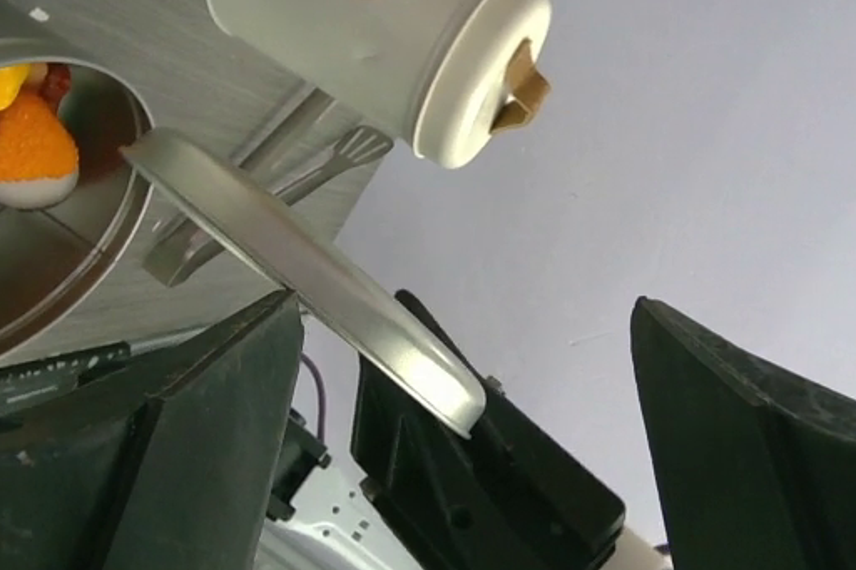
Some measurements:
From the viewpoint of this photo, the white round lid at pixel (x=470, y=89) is 12 in away.
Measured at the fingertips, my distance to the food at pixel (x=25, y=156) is 8 in.
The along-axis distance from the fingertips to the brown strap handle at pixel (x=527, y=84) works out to 8 in.
